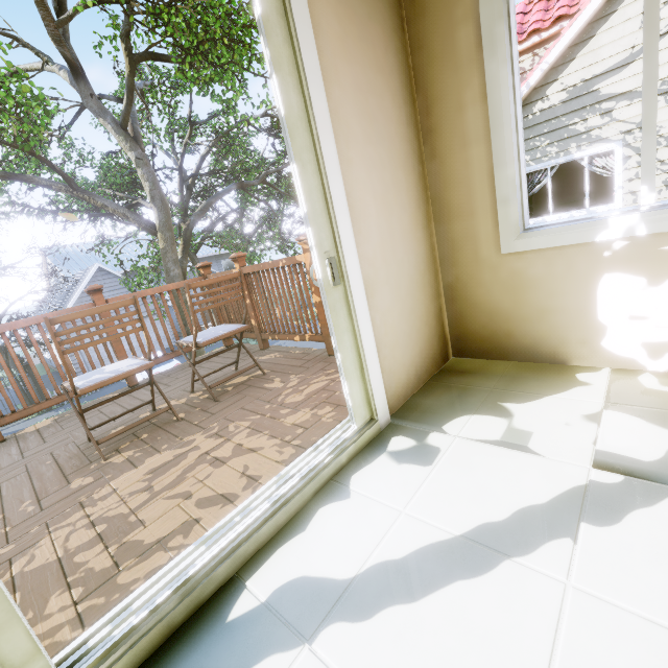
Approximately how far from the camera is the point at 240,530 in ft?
3.86

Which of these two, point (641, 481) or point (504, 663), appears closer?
point (504, 663)

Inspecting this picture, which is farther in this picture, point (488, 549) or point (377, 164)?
point (377, 164)

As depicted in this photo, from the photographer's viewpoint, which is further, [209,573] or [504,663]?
[209,573]

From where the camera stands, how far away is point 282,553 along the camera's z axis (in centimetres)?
117

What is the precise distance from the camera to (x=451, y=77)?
1866 mm

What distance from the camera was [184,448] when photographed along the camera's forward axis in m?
2.04

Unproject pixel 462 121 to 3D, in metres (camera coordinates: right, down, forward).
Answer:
(0.73, -1.21, 1.90)

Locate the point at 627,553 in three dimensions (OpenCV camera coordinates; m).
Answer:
(0.81, 0.61, 0.92)

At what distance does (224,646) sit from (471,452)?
1094 millimetres

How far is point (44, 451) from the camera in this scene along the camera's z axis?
247 centimetres

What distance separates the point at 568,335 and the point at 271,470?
1.80m

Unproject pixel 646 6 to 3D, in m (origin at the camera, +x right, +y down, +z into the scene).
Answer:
(1.29, -1.35, 1.37)

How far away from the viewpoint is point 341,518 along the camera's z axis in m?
1.26

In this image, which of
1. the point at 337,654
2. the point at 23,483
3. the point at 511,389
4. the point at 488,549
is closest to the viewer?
the point at 337,654

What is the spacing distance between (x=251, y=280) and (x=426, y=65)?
2396 mm

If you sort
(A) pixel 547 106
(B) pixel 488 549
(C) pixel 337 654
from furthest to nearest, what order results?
(A) pixel 547 106 > (B) pixel 488 549 > (C) pixel 337 654

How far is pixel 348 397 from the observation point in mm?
1607

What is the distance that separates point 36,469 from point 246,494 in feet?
5.73

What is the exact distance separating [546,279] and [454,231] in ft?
1.99

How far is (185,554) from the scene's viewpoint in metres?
1.18

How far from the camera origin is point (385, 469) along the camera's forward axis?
4.80 feet

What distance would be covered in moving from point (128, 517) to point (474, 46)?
2900mm
